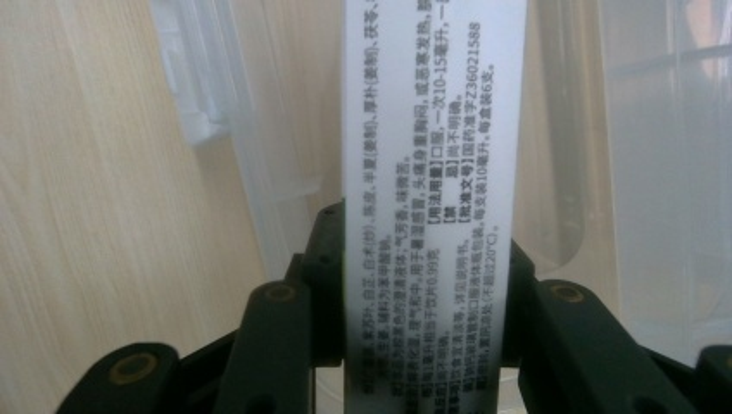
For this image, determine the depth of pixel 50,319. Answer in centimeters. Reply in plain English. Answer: From the viewpoint of this photo, pixel 50,319 is 23.9 centimeters away.
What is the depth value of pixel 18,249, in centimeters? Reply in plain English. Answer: Looking through the camera, pixel 18,249 is about 22.9 centimeters away.
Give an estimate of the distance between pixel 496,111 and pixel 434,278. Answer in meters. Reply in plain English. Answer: Measured in 3D, the distance from pixel 496,111 to pixel 434,278 is 0.031 meters.
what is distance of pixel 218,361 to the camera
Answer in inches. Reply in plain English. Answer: In this image, the depth of pixel 218,361 is roughly 2.7 inches.
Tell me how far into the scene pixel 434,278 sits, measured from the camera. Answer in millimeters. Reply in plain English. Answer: The estimated depth of pixel 434,278 from the camera is 68 millimeters.
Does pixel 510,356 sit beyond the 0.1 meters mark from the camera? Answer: no
